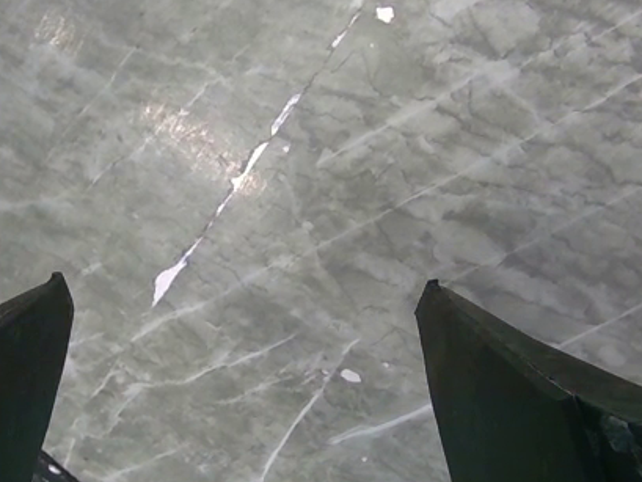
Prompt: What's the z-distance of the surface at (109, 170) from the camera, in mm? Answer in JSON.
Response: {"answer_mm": 255}

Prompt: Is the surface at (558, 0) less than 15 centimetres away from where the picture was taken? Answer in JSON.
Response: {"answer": false}

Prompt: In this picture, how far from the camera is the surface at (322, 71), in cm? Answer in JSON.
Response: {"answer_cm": 23.2}

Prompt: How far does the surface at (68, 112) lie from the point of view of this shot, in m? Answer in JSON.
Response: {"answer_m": 0.252}

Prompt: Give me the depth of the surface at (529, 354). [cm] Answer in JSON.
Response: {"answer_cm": 10.2}

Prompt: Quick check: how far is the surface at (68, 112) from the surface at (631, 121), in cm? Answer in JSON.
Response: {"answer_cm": 21.6}

